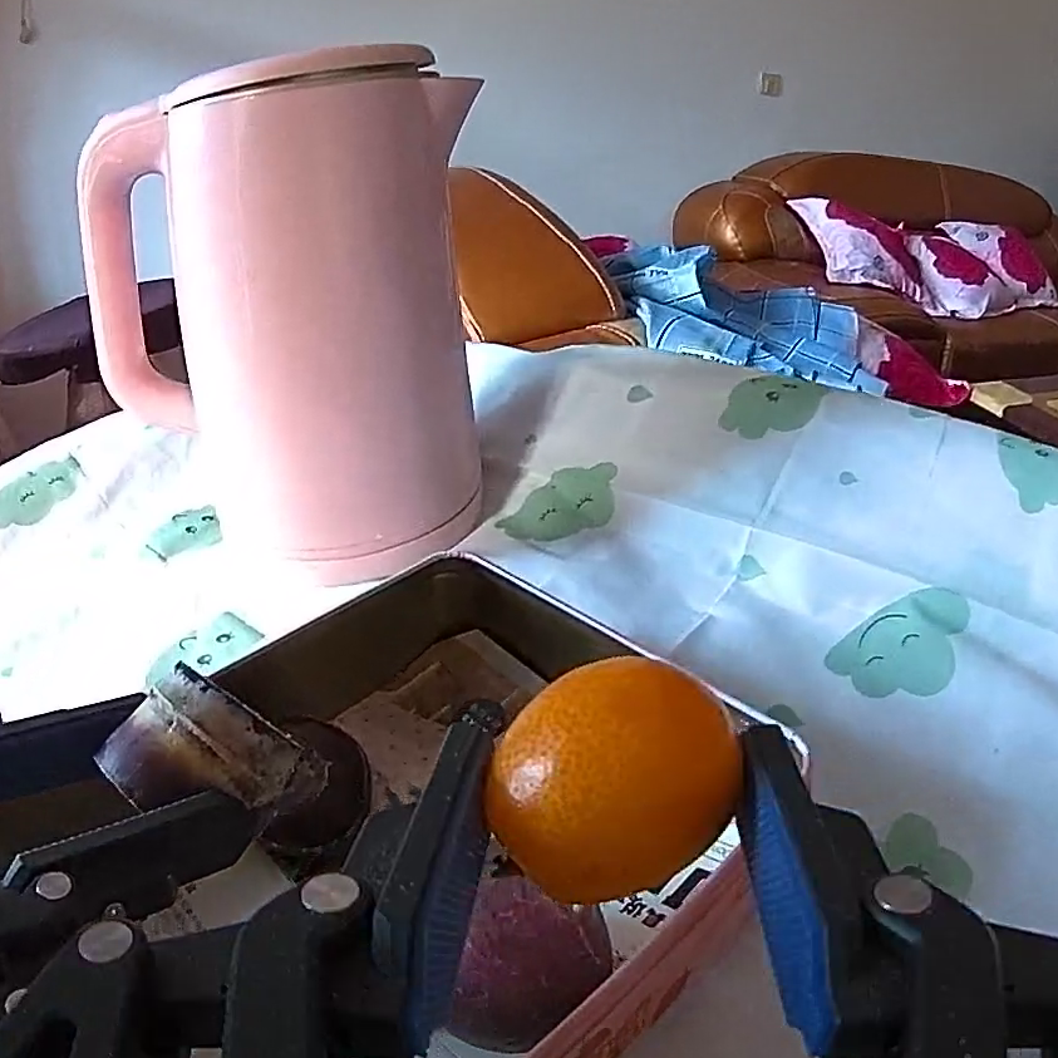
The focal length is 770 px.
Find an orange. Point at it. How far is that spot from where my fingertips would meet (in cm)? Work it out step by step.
Where the fingertips would meet: at (615, 759), depth ~ 12.9 cm
Orange: at (616, 772), depth ~ 10.1 cm
Forward = object depth - fingertip depth = 10.1 - 12.9 = -2.8 cm
Right of the fingertips ~ 0.0 cm
Down from the fingertips ~ -0.6 cm
Total distance = sqrt(forward**2 + right**2 + down**2) = sqrt((-2.8)**2 + 0.0**2 + (-0.6)**2) = 2.9 cm
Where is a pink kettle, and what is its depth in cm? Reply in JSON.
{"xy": [324, 399], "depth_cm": 29.8}
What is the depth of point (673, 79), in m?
2.30
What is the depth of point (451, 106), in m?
0.28
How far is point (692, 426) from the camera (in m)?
0.37
